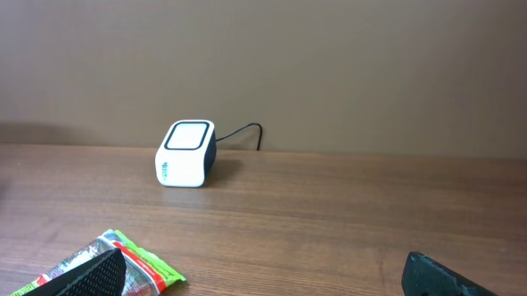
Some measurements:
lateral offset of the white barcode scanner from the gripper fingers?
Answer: That's 0.135 meters left.
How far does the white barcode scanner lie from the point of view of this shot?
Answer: Somewhere near 0.497 meters.
